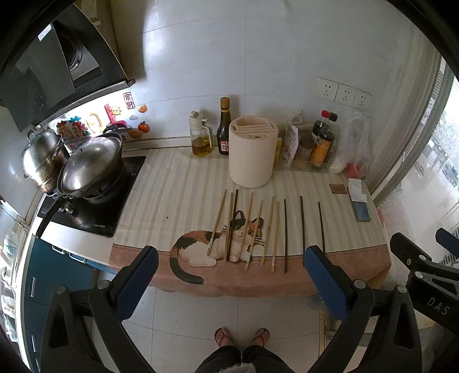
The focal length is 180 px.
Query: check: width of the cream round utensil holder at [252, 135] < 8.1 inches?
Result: yep
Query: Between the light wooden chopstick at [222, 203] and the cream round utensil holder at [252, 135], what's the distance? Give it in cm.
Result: approx 17.6 centimetres
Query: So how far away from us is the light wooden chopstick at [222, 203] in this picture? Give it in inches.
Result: That's 16.8 inches.
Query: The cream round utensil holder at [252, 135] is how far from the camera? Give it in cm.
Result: The cream round utensil holder at [252, 135] sits about 35.7 centimetres away.
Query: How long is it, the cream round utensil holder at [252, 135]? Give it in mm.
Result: It's about 182 millimetres long.
